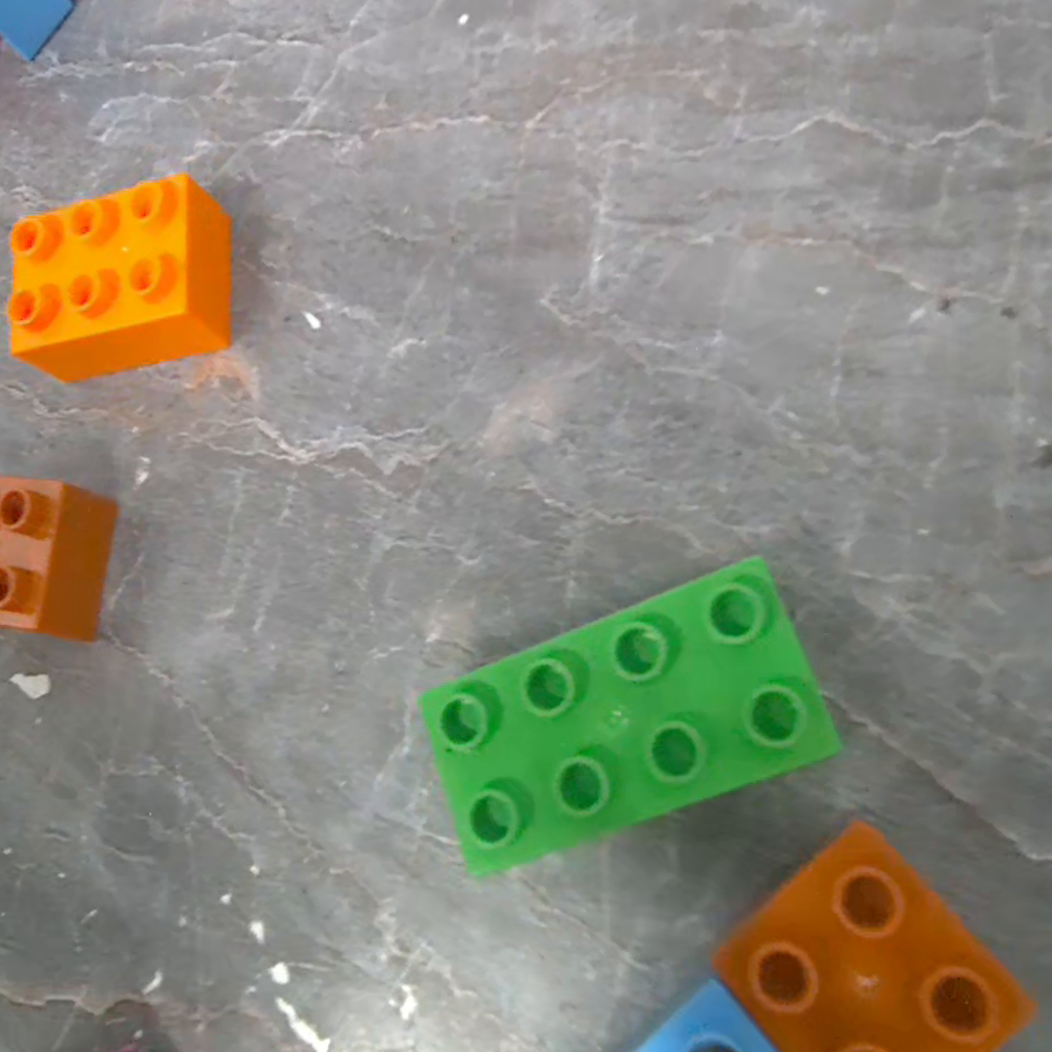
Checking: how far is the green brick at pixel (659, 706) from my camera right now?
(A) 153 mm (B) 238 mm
(A)
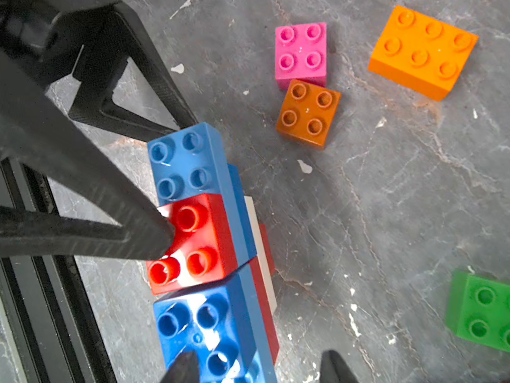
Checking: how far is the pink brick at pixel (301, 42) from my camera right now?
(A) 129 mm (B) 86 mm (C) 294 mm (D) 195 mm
(D)
